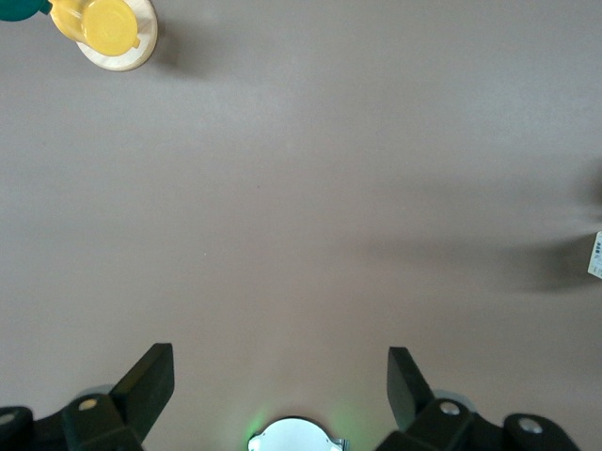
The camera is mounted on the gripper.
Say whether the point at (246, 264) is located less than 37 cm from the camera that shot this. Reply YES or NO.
NO

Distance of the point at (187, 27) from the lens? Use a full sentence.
The range from the camera to the point at (187, 27) is 55.1 cm.

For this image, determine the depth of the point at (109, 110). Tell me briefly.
The point at (109, 110) sits 58.9 cm from the camera.

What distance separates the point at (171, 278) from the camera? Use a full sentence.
The distance from the camera to the point at (171, 278) comes out to 65.7 cm.

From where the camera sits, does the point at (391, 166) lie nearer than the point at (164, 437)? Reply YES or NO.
YES

